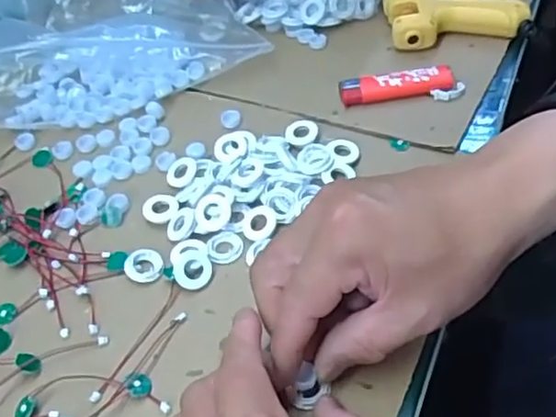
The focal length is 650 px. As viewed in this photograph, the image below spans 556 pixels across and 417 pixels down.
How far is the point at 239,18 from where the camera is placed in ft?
1.800

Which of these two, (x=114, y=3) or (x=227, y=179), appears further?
(x=114, y=3)

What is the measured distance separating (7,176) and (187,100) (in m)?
0.143

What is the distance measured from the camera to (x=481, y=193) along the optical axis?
0.297m

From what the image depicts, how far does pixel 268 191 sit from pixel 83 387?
157mm

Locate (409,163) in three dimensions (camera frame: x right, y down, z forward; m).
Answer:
(0.087, -0.030, 0.428)

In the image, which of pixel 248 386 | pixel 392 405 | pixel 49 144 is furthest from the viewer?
pixel 49 144

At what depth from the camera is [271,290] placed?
31.7 centimetres

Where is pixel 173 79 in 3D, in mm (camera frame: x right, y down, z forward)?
(-82, -101, 508)

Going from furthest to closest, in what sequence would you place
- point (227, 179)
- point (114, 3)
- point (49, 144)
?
point (114, 3) → point (49, 144) → point (227, 179)

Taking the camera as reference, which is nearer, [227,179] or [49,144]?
[227,179]

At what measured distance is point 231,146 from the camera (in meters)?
0.446

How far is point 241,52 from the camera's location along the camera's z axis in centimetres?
50.0

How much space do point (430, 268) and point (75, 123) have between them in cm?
31.3

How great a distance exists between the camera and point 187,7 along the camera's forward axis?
562mm

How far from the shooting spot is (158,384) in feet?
1.131

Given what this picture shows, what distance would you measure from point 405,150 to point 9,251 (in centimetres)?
26.5

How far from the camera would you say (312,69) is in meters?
0.506

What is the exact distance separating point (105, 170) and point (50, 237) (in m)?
0.063

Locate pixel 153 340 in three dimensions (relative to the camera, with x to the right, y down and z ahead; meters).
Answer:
(-0.070, 0.074, 0.364)

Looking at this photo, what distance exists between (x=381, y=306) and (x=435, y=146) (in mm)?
168

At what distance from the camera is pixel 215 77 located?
50.1 centimetres

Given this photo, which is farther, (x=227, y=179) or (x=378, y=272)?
(x=227, y=179)
